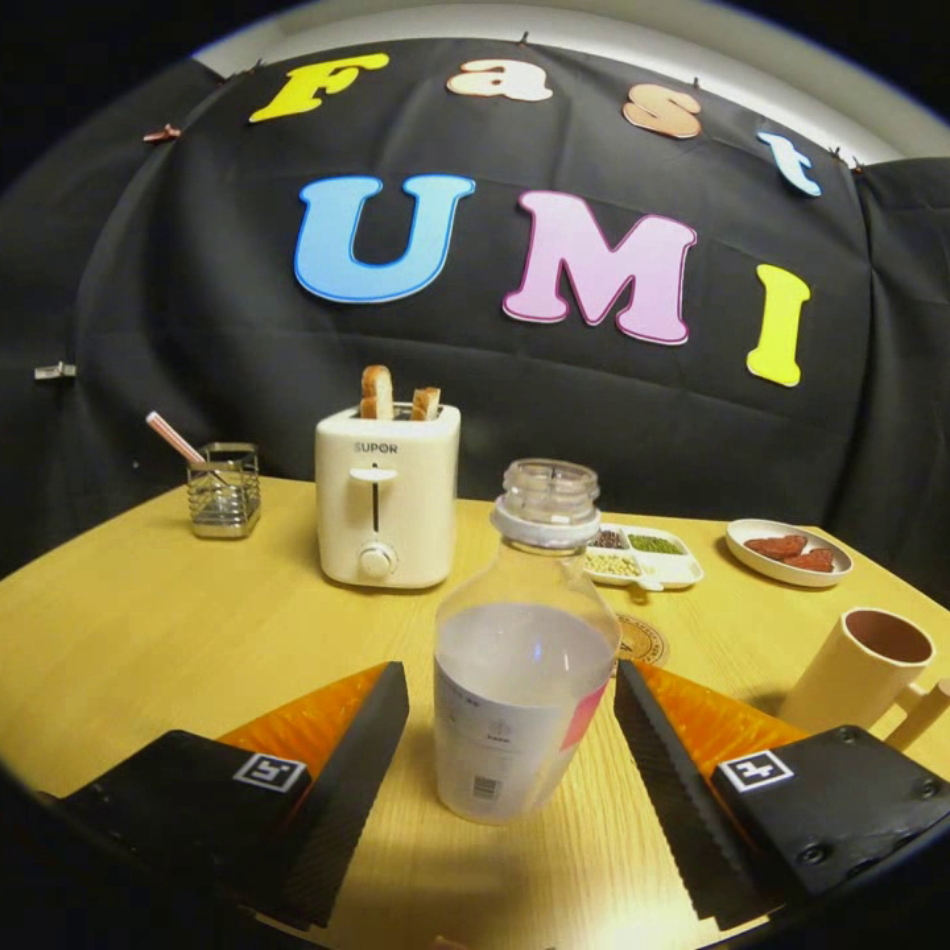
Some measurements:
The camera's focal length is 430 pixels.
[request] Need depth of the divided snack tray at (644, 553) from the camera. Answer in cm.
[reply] 49.6 cm.
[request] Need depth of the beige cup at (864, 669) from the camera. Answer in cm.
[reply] 16.4 cm.
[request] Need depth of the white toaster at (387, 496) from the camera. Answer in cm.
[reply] 33.2 cm.
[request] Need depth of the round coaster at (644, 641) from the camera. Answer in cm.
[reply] 33.6 cm.
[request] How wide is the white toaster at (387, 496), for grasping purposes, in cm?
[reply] 11.7 cm.
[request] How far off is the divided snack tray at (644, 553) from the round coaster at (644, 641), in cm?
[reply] 17.7 cm.
